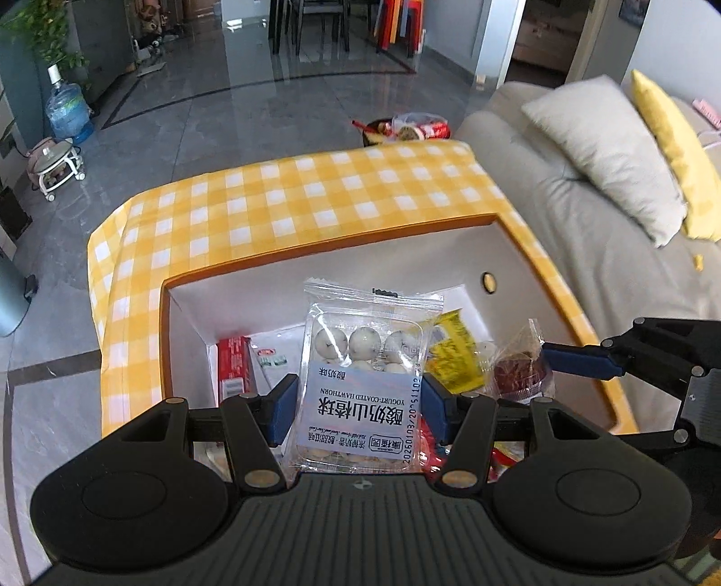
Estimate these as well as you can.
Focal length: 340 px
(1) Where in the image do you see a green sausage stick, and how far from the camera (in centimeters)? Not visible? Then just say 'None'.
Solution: None
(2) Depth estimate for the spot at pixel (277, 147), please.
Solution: 125.5 cm
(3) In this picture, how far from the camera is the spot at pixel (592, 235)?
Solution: 51.1 cm
